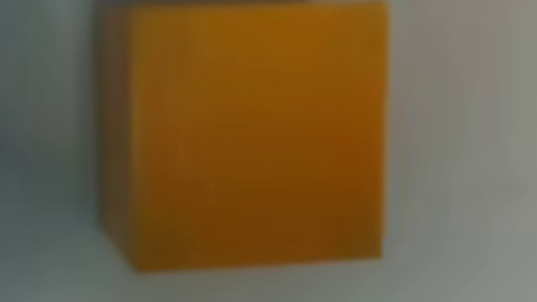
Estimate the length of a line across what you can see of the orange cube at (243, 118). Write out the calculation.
Physical size: about 4.7 cm
Endpoints: (243, 1), (243, 266)
Size in the image = 266 - 1 = 265 px
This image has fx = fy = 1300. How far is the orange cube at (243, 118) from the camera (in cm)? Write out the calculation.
Depth = focal length * physical size / size in the image = 1300 * 4.7 / 265 = 23.1 cm
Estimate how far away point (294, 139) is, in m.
0.231
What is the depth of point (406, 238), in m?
0.280
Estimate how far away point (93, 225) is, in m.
0.271
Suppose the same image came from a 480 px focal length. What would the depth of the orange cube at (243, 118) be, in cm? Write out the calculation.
Depth = focal length * physical size / size in the image = 480 * 4.7 / 265 = 8.5 cm
